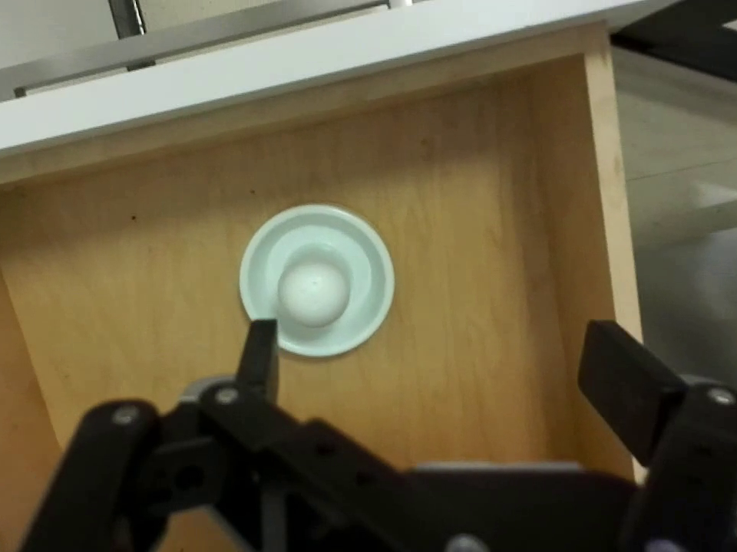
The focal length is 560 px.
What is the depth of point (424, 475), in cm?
9.2
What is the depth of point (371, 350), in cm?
39.4
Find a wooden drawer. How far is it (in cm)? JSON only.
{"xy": [51, 255], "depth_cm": 38.5}
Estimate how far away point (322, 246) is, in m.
0.371
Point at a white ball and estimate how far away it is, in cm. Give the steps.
Location: (313, 286)
Edge pixels: (279, 294), (348, 294)
Size in the image = 348 - 279 = 69 px
True size ≈ 4.1 cm
Distance = focal length · true size / size in the image = 560 · 4.1 / 69 = 33.3 cm
